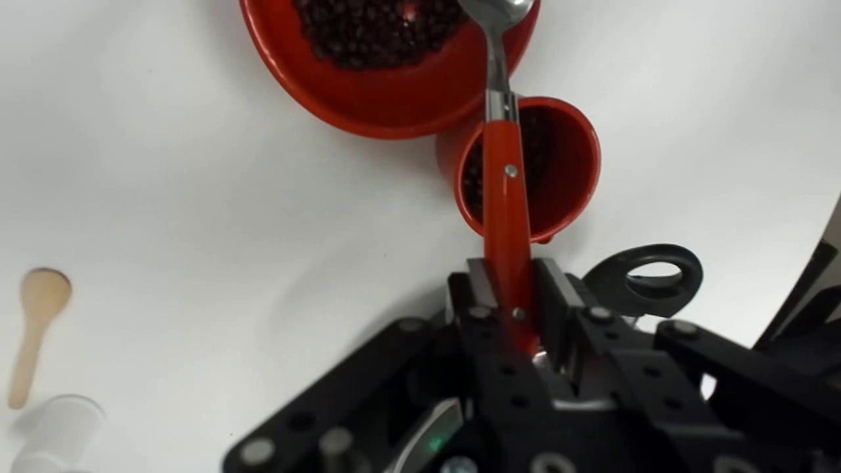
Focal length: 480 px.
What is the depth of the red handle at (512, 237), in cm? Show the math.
Real size ≈ 1.6 cm
Edge pixels: (484, 240), (529, 236)
Apparent size = √((529 - 484)² + (240 - 236)²) = 45 px
Depth = focal length · real size / apparent size = 480 · 1.6 / 45 = 17.1 cm
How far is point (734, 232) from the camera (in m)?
0.44
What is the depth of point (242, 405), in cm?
40.6
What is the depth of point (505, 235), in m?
0.17
